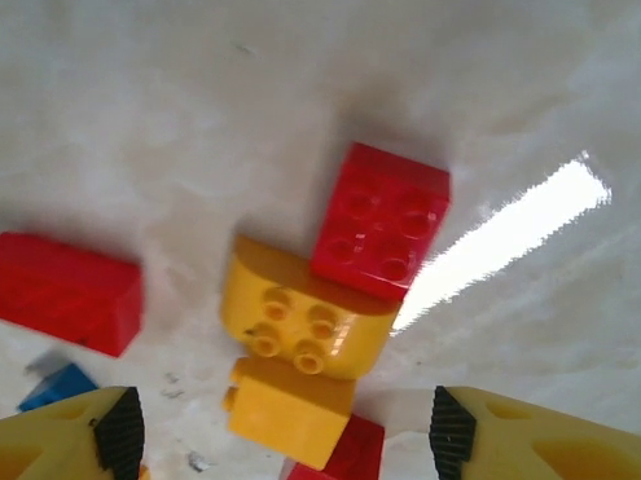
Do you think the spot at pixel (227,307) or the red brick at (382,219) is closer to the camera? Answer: red brick at (382,219)
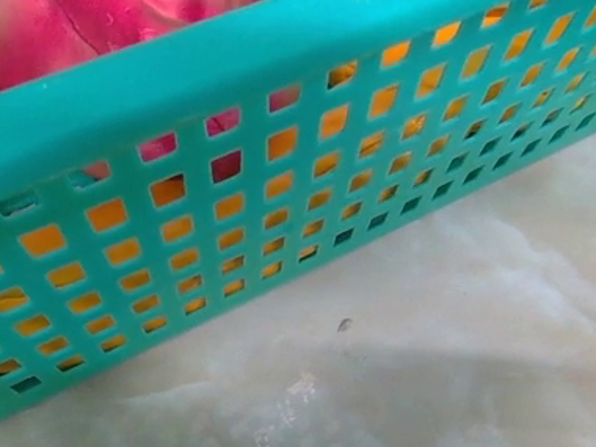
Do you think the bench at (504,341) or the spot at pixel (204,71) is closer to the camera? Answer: spot at pixel (204,71)
